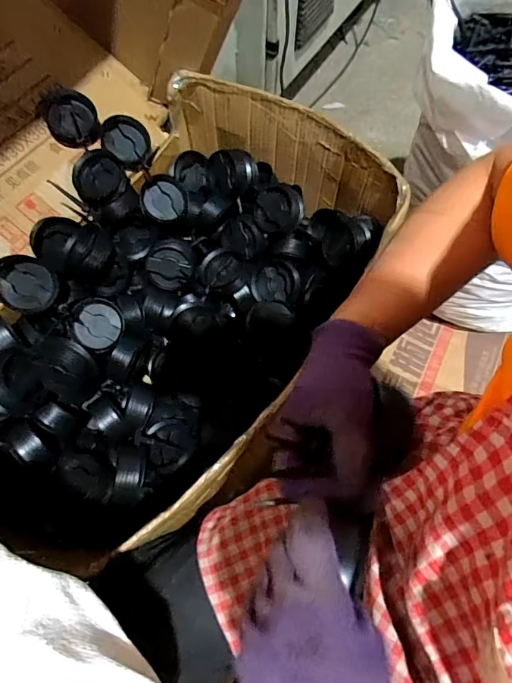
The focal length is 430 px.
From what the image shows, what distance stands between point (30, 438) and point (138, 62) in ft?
1.892

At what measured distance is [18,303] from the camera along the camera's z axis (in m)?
0.576

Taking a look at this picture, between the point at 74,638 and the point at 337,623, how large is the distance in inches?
6.79

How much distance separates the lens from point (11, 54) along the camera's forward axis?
61.9cm

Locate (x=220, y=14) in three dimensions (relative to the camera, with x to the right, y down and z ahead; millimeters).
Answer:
(-47, -430, 569)

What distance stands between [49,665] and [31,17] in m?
0.811

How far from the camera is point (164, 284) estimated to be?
662 mm

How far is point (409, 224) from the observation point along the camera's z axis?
1.131ft

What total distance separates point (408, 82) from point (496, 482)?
1.213 m

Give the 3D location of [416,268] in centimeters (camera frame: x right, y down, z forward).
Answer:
(12.2, -5.6, 33.1)

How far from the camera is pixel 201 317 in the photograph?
0.665 m

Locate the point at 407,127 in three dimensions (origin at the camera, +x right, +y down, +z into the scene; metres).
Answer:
(0.385, -0.542, 1.098)

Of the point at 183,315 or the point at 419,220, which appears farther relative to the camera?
the point at 183,315

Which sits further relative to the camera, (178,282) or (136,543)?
(178,282)

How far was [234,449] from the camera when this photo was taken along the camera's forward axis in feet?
1.459

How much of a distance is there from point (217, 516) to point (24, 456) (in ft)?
0.834

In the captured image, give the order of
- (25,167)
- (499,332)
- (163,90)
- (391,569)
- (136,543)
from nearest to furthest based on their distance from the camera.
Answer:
(391,569) → (136,543) → (25,167) → (163,90) → (499,332)

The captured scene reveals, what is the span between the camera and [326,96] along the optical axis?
1.102 meters

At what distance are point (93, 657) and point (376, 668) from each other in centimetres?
16.9

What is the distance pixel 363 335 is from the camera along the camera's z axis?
328mm

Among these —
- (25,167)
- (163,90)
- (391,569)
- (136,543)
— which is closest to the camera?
(391,569)

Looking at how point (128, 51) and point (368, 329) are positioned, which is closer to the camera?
point (368, 329)

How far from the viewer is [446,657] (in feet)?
0.855
